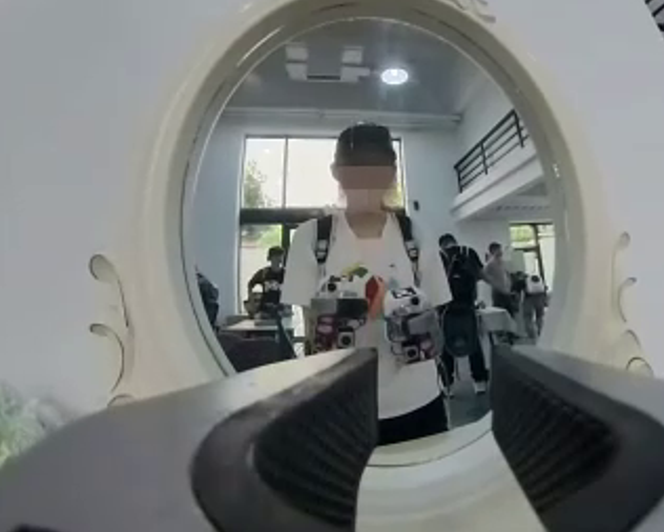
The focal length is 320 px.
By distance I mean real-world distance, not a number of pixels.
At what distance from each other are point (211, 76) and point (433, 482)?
0.48 meters

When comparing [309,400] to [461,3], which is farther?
[461,3]

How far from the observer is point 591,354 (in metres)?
0.29

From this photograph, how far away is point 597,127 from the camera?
333 millimetres

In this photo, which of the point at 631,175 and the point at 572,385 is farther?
the point at 631,175

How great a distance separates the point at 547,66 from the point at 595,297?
0.34m

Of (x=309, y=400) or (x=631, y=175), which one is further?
(x=631, y=175)

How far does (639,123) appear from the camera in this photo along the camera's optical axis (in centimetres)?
34.9

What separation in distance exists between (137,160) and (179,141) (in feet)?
0.15

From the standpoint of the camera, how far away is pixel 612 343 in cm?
30.0

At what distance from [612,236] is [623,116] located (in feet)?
0.84

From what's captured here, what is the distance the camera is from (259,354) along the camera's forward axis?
13.35 inches

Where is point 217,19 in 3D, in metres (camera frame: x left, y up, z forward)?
(0.160, 0.284, 0.322)

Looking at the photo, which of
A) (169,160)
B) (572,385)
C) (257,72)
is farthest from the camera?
(257,72)

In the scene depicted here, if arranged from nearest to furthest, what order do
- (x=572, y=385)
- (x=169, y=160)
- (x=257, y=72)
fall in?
(x=572, y=385)
(x=169, y=160)
(x=257, y=72)

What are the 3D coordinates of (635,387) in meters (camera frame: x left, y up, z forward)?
(-0.073, -0.037, 0.057)

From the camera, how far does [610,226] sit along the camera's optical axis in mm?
303

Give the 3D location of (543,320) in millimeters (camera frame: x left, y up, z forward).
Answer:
(-249, -79, 335)

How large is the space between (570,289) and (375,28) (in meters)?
0.45

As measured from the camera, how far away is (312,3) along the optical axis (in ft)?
1.08

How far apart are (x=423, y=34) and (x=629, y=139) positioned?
39.2 centimetres

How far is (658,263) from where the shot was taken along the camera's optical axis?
31.2 centimetres

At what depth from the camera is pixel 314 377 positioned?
0.10 meters
